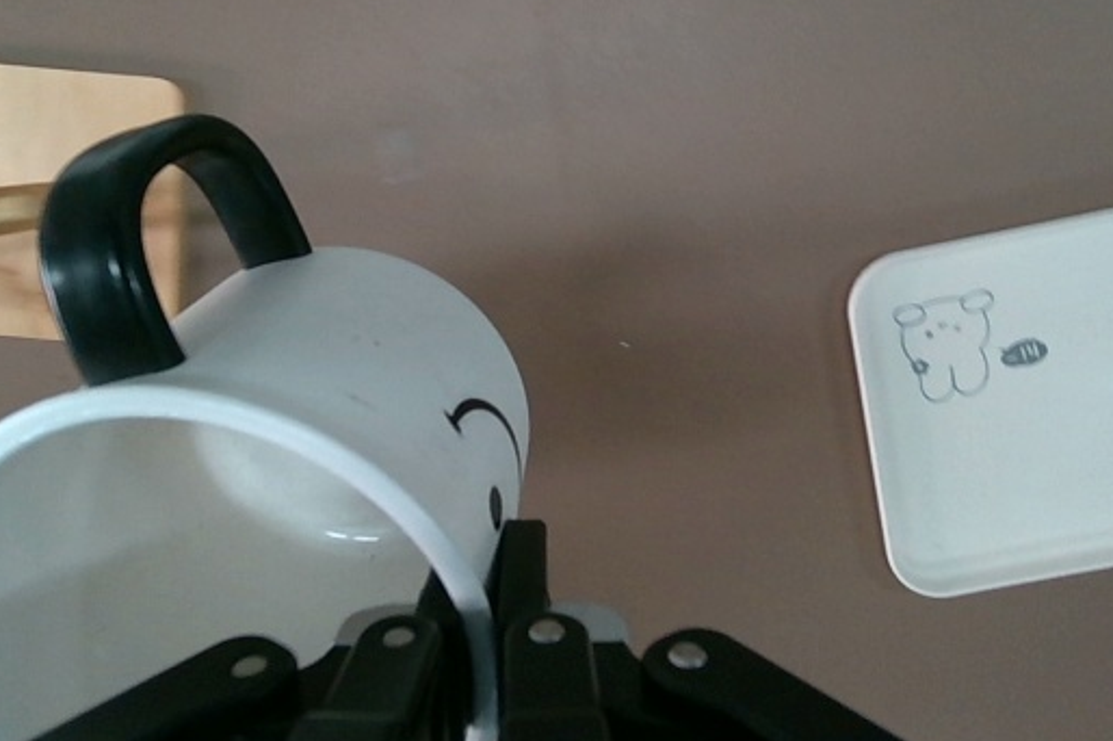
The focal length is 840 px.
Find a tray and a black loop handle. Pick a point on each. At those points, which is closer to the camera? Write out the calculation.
Tray: at (1044, 362), depth ≈ 50.1 cm
Black loop handle: at (96, 274), depth ≈ 11.7 cm
Depths: 11.7 < 50.1
Closer to the camera: black loop handle
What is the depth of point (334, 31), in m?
0.482
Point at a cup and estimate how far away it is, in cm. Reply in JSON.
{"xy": [265, 464], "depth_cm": 20.9}
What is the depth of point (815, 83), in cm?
48.3
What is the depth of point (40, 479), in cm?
15.9
